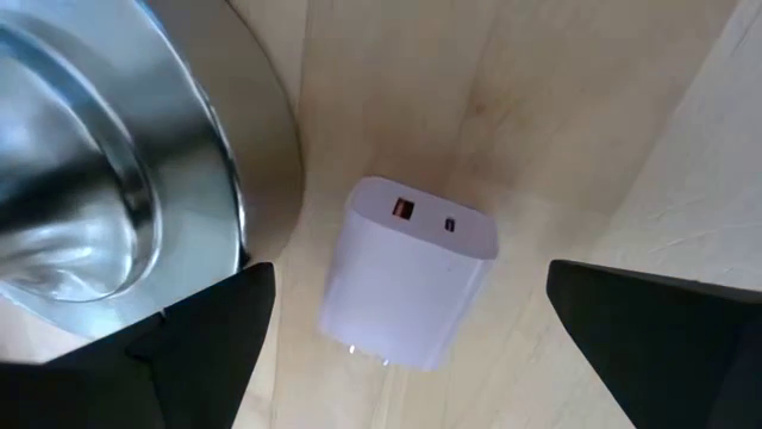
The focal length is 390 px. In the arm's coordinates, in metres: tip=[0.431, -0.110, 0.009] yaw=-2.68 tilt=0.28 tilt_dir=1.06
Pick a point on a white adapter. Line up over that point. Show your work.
White adapter: pixel (417, 246)
Spot straight below the gripper: (417, 279)
Gap right in the image ~ 0.000 m
Gap up in the image ~ 0.017 m
Image right, in the arm's axes = (cos(yaw), sin(yaw)) = (cos(-2.68), sin(-2.68)) = (-0.895, -0.445)
Image up, in the arm's axes = (-sin(yaw), cos(yaw)) = (0.445, -0.895)
Move = gap right * image right + gap up * image up = 0.000 * (-0.895, -0.445) + 0.017 * (0.445, -0.895) = (0.008, -0.015) m
Goal = tip + move = (0.431, -0.110) + (0.008, -0.015) = (0.439, -0.125) m
Length of the move = sqrt(0.008**2 + (-0.015)**2) = 0.017 m
Lined up before moving (within 0.02 m)? 0.017 < 0.02, so yes
